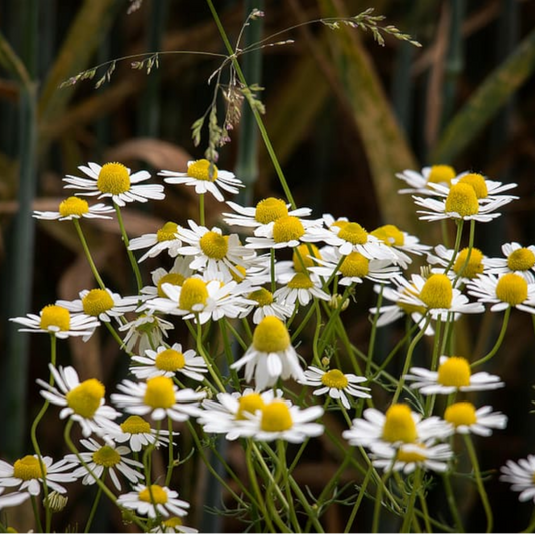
the white daisy-like flower at (x=394, y=427) size along longest axis ... 0.020 metres
the white daisy-like flower at (x=394, y=427) z distance from camera ... 0.250 metres
